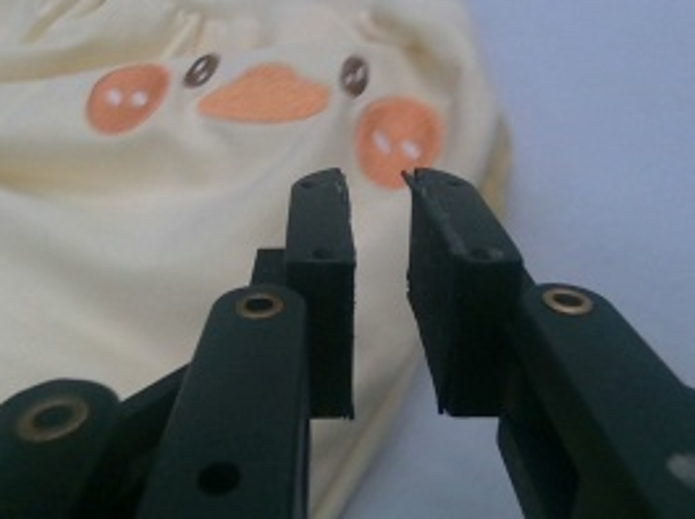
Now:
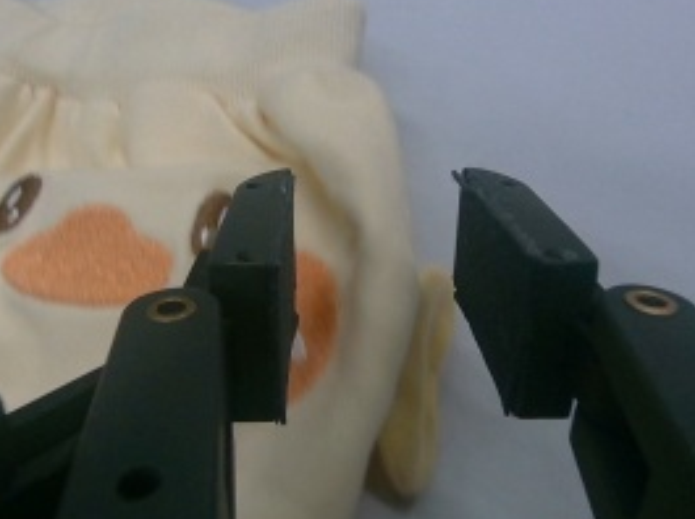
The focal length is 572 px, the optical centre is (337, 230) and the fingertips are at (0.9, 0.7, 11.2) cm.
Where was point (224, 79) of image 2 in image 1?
[341, 0]
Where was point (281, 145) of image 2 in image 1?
[392, 35]
